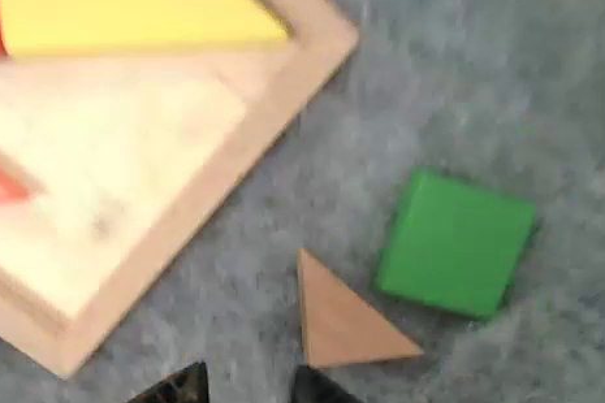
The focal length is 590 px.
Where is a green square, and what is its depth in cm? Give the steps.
Pixel: (450, 254)
Endpoints: (393, 226), (515, 266)
Apparent size = √((515 - 393)² + (266 - 226)²) = 128 px
Actual size ≈ 3.7 cm
Distance from the camera = focal length × actual size / apparent size = 590 × 3.7 / 128 = 17.1 cm
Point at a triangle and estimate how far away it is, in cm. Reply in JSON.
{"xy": [344, 332], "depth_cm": 17.1}
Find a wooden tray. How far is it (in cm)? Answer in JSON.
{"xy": [128, 146], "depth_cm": 15.9}
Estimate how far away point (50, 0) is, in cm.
14.3
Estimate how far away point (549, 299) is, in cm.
17.9
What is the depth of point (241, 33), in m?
0.15
